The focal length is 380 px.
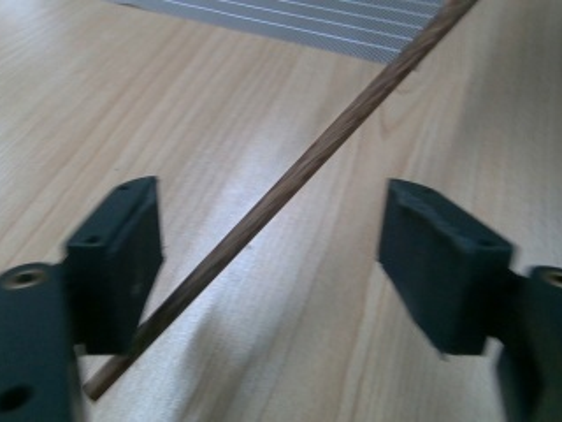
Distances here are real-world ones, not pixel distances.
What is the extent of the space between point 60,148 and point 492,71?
0.21m

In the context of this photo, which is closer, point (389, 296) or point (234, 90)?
point (389, 296)

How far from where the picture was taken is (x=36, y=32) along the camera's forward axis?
8.74 inches

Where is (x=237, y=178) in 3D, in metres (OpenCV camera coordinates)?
(-0.019, -0.014, 0.163)

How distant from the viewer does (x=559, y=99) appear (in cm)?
18.7

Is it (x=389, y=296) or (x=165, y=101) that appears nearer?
(x=389, y=296)

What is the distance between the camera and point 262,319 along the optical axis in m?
0.13

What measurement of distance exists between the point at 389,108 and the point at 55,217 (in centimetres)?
15.7

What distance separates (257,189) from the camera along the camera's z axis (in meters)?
0.16

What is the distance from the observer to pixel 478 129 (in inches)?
6.97

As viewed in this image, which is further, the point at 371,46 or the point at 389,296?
the point at 371,46

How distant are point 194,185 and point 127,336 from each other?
0.303ft

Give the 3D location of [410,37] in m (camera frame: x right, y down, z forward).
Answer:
(0.070, -0.094, 0.214)

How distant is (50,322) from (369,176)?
5.21 inches

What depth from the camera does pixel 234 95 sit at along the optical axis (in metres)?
0.19

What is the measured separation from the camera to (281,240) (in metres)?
0.15

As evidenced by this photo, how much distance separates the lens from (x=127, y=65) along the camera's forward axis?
20.4 centimetres
